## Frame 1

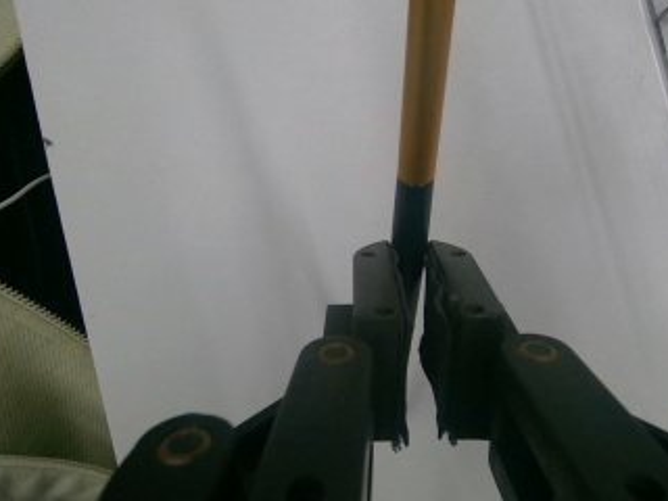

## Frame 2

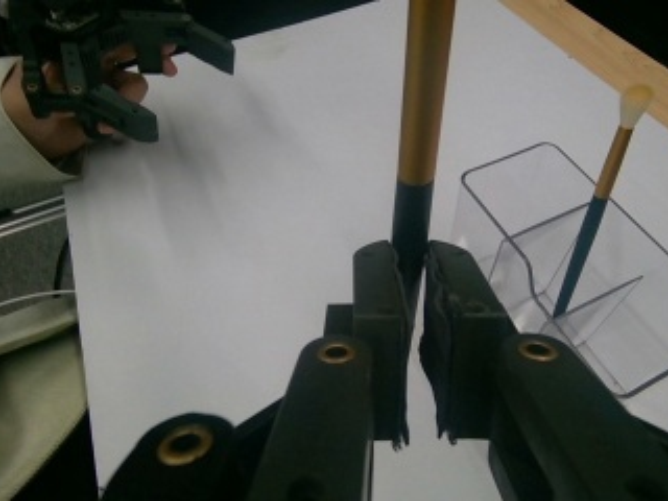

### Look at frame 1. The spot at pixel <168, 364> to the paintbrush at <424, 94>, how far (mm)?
about 141 mm

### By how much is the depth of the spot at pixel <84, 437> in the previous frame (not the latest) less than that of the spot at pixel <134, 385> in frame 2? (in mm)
82 mm

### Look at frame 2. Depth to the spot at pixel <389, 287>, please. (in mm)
about 84 mm

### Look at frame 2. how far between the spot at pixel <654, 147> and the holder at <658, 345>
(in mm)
about 230 mm

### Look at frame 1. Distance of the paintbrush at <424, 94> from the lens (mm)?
about 77 mm

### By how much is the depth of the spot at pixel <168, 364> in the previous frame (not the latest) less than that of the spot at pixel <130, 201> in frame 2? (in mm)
214 mm

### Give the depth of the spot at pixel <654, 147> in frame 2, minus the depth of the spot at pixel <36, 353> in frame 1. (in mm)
156 mm

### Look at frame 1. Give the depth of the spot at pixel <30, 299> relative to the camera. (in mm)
about 207 mm

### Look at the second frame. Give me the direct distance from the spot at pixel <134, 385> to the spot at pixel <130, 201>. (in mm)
about 161 mm

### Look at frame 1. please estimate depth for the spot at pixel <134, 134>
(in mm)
about 178 mm

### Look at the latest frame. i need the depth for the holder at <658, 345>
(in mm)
about 219 mm

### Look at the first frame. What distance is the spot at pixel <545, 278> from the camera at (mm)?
about 167 mm

